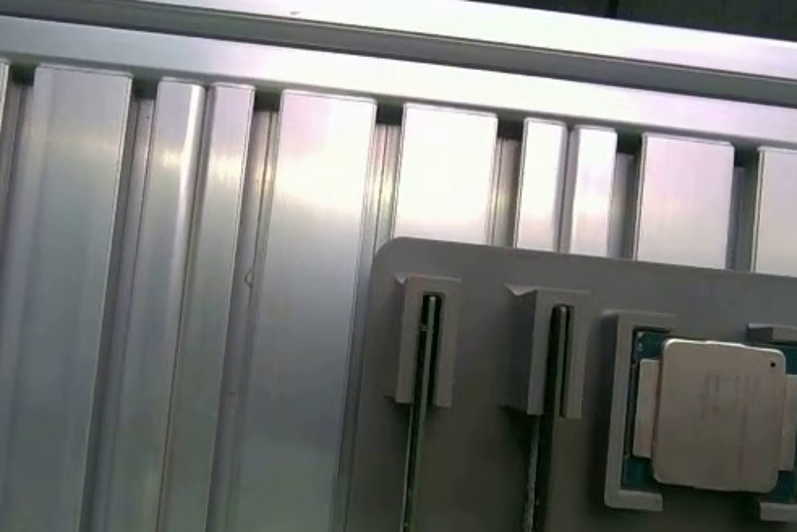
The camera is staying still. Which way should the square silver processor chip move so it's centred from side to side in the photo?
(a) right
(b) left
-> b
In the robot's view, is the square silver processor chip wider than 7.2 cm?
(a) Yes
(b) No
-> b
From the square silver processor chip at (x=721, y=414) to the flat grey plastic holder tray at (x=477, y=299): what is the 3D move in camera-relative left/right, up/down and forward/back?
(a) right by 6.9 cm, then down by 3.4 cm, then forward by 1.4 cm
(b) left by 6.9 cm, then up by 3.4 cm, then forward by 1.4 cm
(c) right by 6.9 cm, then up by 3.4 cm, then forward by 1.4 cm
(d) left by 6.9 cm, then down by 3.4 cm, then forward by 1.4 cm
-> b
